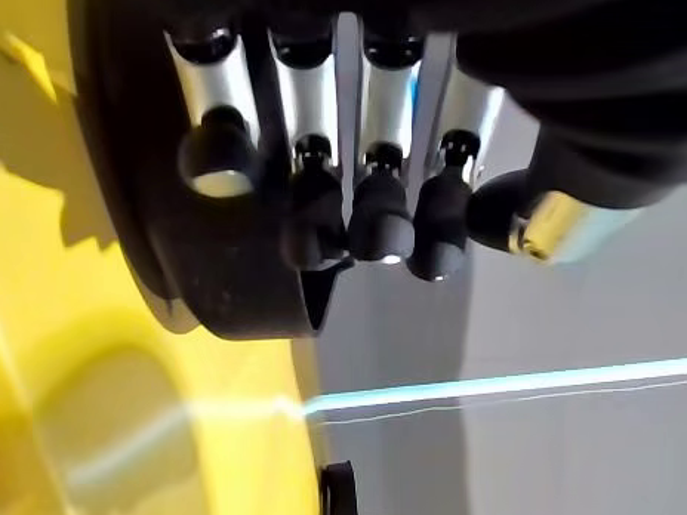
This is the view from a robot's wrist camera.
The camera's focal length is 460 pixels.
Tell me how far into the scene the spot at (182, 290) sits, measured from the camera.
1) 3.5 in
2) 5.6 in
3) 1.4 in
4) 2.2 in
2
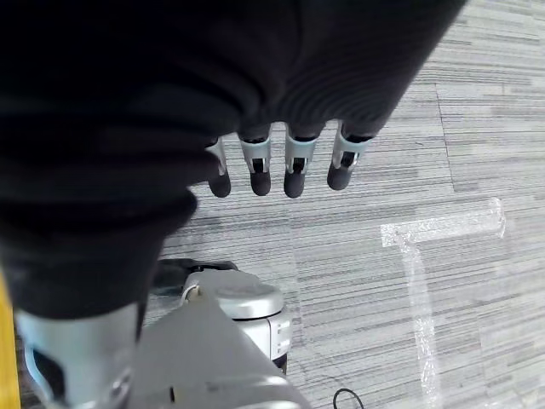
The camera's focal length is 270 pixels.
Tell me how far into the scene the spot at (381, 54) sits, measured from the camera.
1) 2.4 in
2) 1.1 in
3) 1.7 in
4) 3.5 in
1
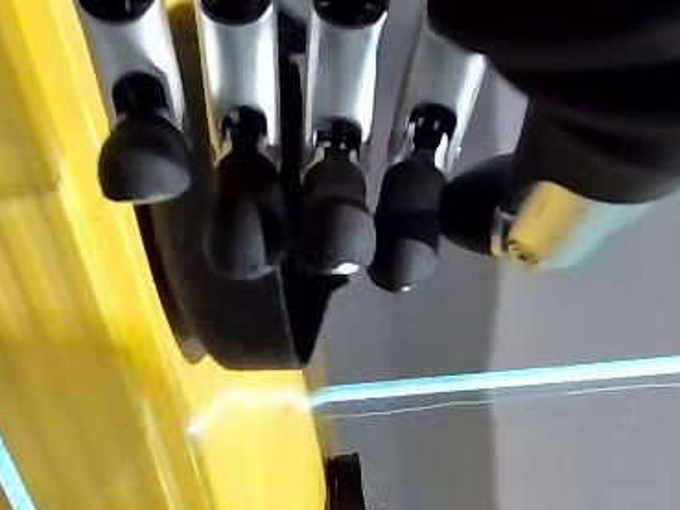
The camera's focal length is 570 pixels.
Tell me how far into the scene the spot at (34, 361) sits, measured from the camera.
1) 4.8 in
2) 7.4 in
1
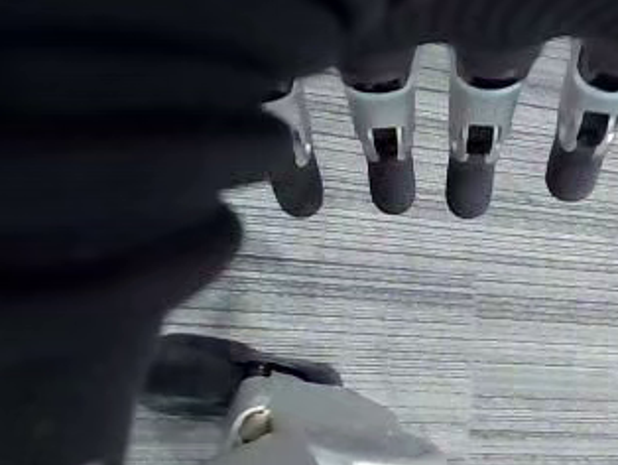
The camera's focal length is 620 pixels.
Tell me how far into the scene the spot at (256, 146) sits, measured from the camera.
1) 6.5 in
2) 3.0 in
2
